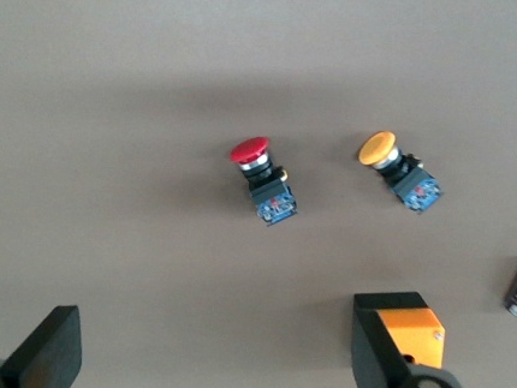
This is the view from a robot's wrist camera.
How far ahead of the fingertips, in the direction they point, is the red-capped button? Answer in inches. Estimated 11 inches.
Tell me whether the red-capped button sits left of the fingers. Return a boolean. false
